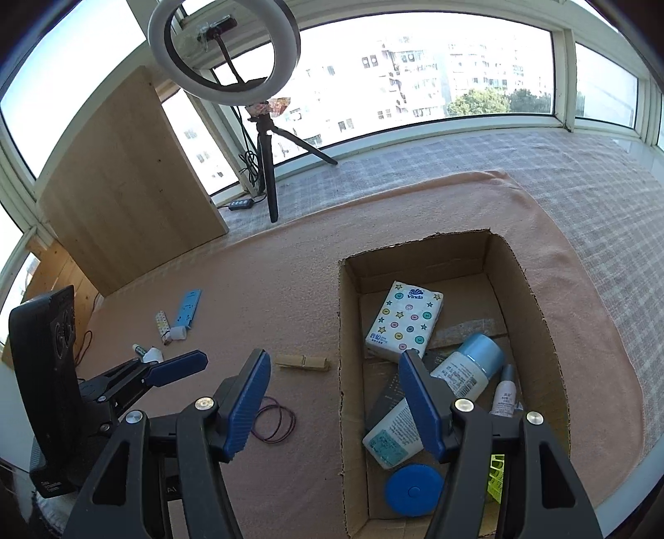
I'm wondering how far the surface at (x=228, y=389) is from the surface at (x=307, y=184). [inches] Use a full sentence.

The segment joining the surface at (x=307, y=184) and the surface at (x=228, y=389) has a length of 19.0 inches.

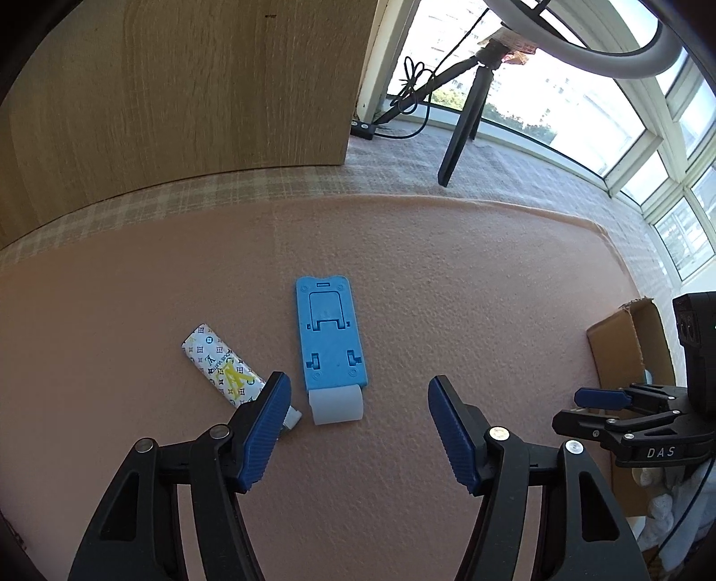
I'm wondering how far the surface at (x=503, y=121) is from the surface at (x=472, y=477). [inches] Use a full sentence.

The segment joining the surface at (x=472, y=477) and the surface at (x=503, y=121) has a length of 23.2 inches.

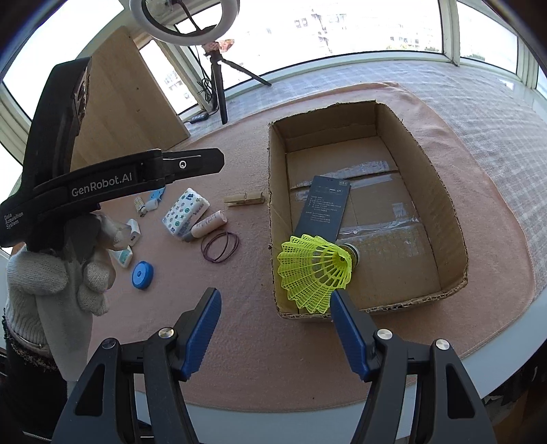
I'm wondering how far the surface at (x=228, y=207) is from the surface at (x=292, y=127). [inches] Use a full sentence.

The segment joining the surface at (x=292, y=127) and the surface at (x=228, y=207) has a length of 6.0 inches.

